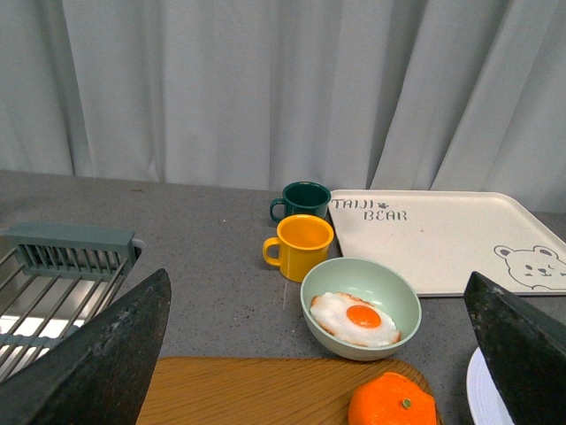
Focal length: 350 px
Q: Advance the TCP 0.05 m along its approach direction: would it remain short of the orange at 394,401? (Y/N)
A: Y
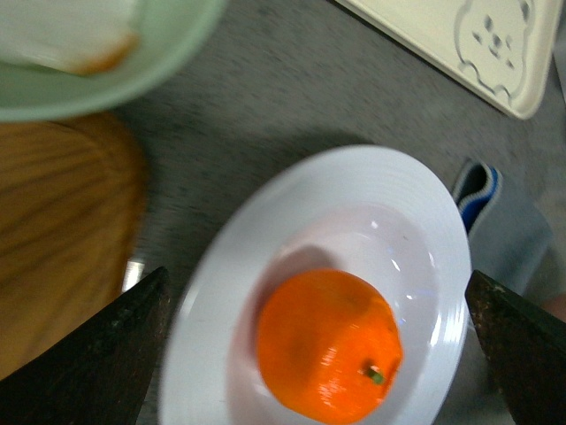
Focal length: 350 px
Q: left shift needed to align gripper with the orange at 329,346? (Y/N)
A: N
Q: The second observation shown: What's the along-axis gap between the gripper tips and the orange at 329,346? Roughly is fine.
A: 0.02 m
